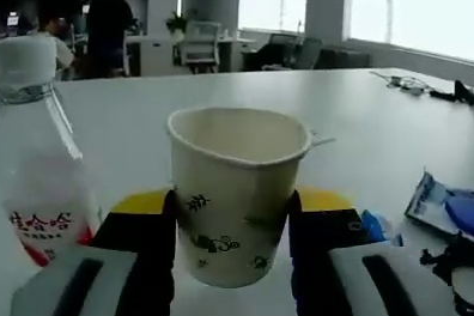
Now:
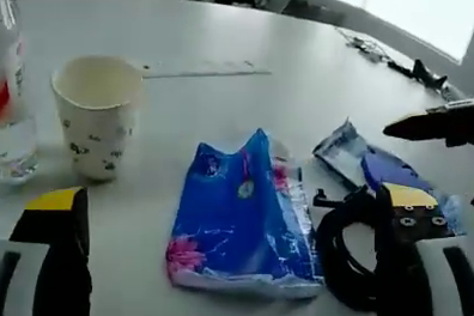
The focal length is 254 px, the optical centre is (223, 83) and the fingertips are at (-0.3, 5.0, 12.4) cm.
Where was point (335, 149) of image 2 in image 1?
[422, 204]
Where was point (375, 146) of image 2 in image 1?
[452, 188]
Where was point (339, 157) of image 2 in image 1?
[427, 211]
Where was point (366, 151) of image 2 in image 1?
[447, 195]
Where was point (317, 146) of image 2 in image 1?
[408, 207]
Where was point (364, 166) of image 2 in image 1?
[449, 211]
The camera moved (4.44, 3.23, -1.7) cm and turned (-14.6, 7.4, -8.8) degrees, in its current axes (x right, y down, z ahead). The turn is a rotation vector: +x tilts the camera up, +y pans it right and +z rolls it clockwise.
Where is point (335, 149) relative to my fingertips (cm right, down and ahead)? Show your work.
Match in image 1: (422, 204)
Lens distortion: too large to triangulate
Depth by eye: about 26.7 cm
Right of the camera: about 12.9 cm
Down from the camera: about 7.6 cm
Offset = (right, down, depth) - fingertips = (12.9, 7.6, 26.7) - (-0.3, 5.0, 12.4) = (13.2, 2.6, 14.3) cm
Would closing now pinch that exact spot? no
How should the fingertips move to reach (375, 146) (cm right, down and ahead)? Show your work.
Match in image 1: (452, 188)
Lens distortion: too large to triangulate
Depth by eye: about 29.2 cm
Right of the camera: about 20.5 cm
Down from the camera: about 8.5 cm
Offset = (right, down, depth) - fingertips = (20.5, 8.5, 29.2) - (-0.3, 5.0, 12.4) = (20.8, 3.5, 16.8) cm
Would closing now pinch that exact spot? no
